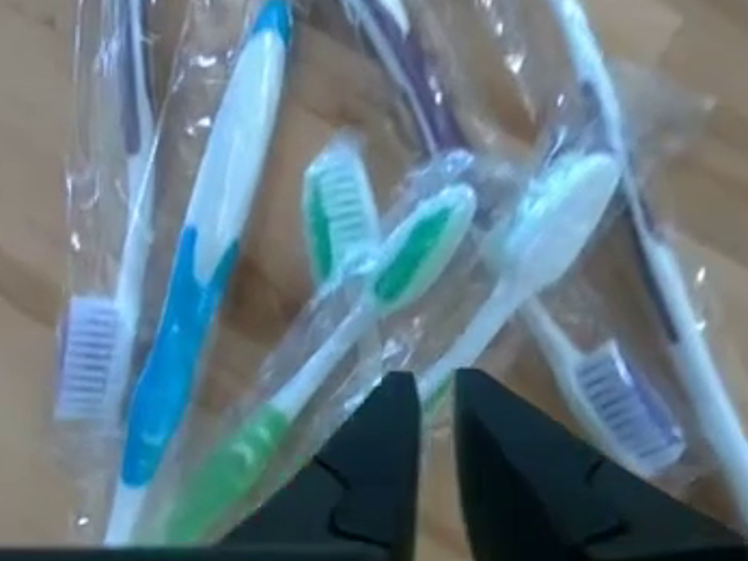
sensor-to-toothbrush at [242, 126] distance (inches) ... 6.4
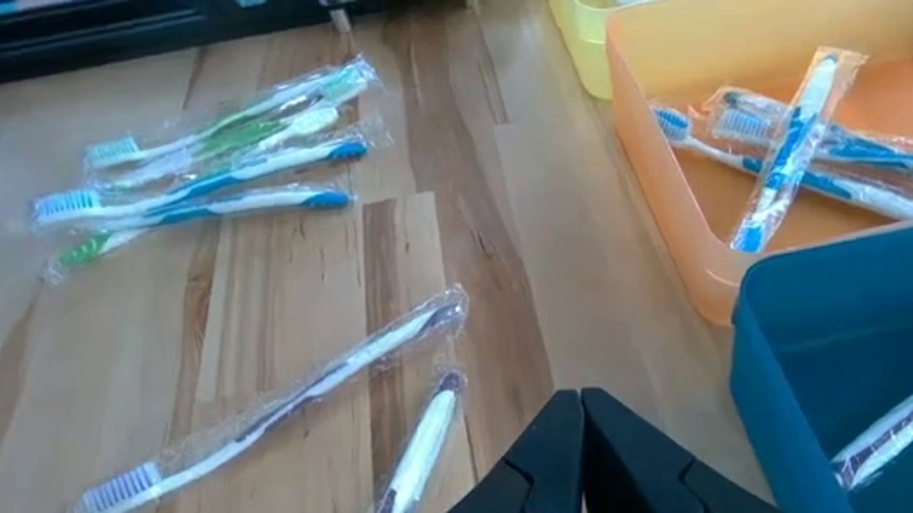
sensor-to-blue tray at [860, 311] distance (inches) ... 9.8
